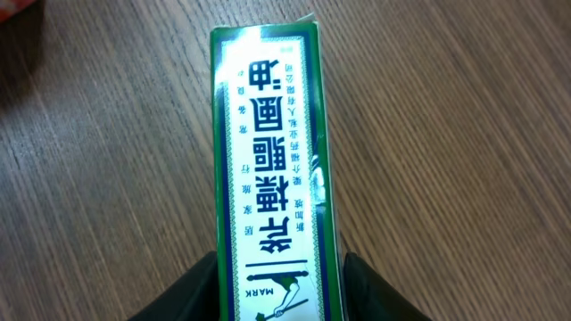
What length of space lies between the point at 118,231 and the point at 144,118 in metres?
0.04

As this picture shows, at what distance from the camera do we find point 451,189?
0.11 metres

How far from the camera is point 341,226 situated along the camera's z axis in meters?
0.10

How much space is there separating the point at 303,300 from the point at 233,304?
0.060ft

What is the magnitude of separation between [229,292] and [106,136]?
2.86 inches

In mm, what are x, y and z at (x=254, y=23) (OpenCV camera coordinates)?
(-11, -54, 114)

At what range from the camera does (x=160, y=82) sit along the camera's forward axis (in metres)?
0.11

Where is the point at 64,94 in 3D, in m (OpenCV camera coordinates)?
(-0.081, -0.024, 0.106)

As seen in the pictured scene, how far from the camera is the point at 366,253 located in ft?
0.34

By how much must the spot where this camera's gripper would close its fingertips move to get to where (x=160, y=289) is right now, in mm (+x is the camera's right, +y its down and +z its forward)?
(-42, 9, 3)

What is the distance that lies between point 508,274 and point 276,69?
0.11 meters

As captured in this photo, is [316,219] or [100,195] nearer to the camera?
[316,219]

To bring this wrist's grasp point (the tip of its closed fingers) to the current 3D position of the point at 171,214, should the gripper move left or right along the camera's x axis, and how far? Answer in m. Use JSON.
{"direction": "left", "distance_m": 0.039}

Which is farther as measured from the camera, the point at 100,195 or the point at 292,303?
the point at 100,195

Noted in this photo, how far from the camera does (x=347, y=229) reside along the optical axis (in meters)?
0.10

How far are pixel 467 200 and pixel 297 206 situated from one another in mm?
73

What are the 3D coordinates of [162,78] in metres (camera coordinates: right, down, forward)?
(-0.045, -0.030, 0.109)

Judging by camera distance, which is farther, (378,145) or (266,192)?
(378,145)

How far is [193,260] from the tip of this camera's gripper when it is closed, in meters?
0.03

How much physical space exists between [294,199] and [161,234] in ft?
0.17

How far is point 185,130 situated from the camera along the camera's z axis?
106 millimetres

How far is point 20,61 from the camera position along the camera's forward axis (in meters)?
0.11

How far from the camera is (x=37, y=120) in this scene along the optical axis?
4.10 inches

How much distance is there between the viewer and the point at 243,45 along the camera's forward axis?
81 millimetres

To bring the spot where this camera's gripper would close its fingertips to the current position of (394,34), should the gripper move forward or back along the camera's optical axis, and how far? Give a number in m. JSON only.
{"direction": "forward", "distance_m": 0.021}
